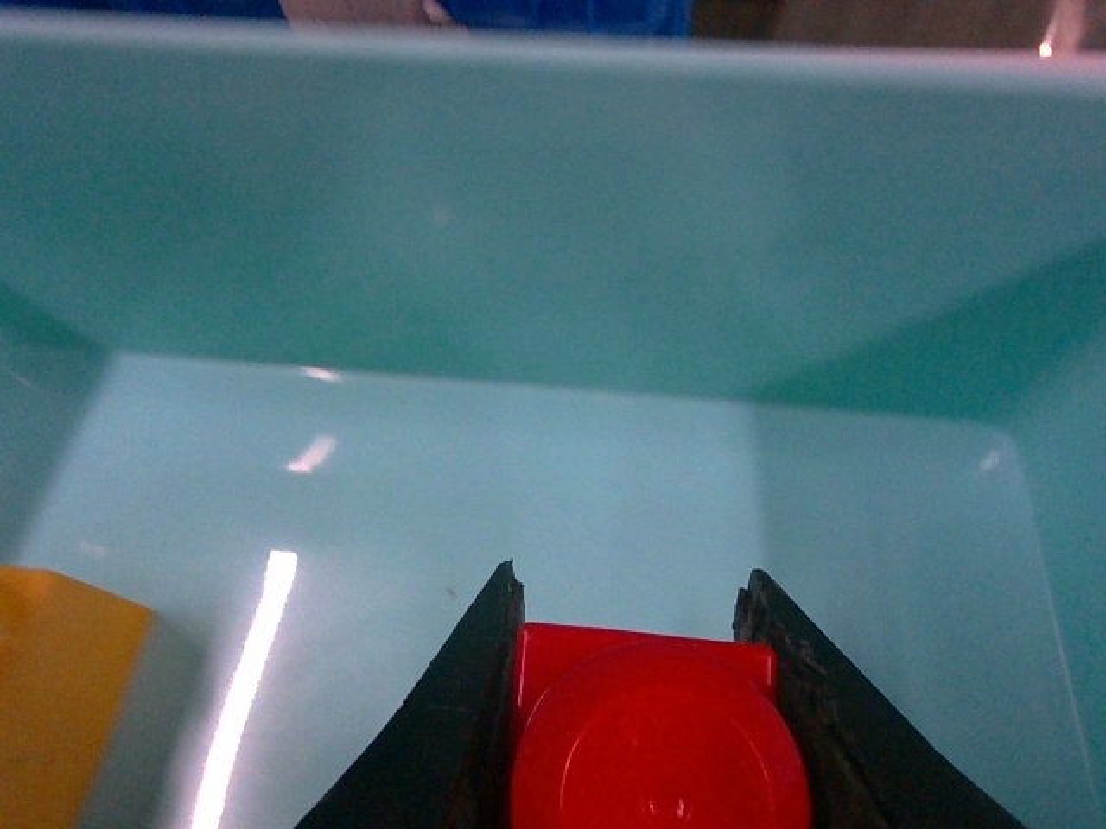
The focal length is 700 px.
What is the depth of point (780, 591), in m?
0.092
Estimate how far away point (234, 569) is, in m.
0.171
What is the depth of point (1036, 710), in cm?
15.3
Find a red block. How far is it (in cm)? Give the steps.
Position in the image: (657, 745)
Endpoints: (512, 726), (785, 726)
Size in the image = 785 - 512 = 273 px
True size ≈ 2.8 cm
Distance from the camera = focal length · true size / size in the image = 700 · 2.8 / 273 = 7.2 cm
